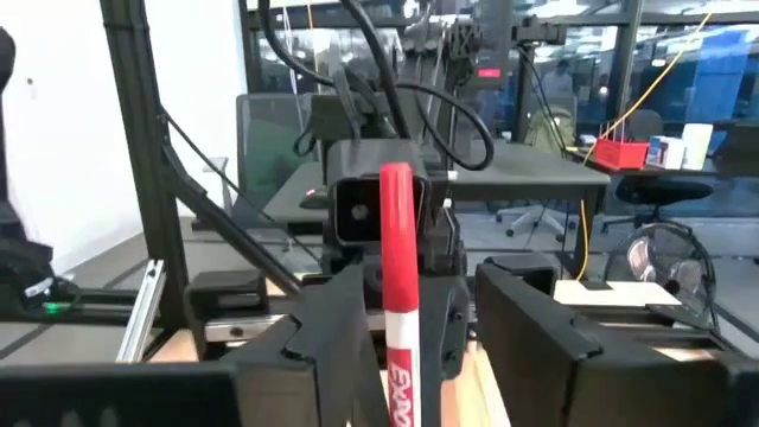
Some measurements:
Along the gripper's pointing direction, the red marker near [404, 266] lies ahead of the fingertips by 1.2 centimetres.
